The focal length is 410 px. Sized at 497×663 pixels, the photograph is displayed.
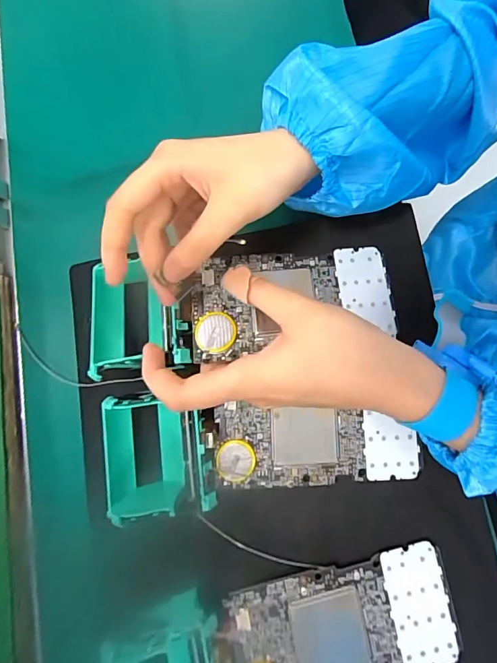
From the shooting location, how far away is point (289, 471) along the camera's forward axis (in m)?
0.278

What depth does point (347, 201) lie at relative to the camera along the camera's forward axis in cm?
23.3

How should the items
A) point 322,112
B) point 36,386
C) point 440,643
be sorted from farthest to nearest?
point 36,386, point 440,643, point 322,112

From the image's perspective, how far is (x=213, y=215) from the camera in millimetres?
216

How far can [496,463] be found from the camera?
19.7 cm

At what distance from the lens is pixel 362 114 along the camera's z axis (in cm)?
19.5

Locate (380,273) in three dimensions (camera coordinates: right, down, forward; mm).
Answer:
(92, -42, 267)

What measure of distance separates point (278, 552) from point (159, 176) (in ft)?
0.786

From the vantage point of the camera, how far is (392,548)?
0.269 meters

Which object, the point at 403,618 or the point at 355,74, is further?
the point at 403,618

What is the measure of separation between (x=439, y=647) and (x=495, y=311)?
267mm

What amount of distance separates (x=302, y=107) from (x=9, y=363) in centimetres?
27.1

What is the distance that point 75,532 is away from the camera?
335mm

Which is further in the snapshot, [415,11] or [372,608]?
[415,11]

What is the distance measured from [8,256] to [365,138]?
280 mm

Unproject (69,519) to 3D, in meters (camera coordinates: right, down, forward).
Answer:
(-0.118, 0.122, 0.333)

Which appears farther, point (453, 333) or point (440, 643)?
point (440, 643)

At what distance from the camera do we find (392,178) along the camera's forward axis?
0.737 feet

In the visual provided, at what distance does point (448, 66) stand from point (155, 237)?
8.64 inches

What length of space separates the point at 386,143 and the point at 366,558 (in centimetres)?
24.9

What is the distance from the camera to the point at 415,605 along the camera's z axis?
26.9 centimetres

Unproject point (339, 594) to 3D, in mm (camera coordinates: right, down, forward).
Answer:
(58, 148, 269)

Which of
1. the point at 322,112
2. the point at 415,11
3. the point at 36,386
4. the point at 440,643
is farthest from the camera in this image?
the point at 415,11
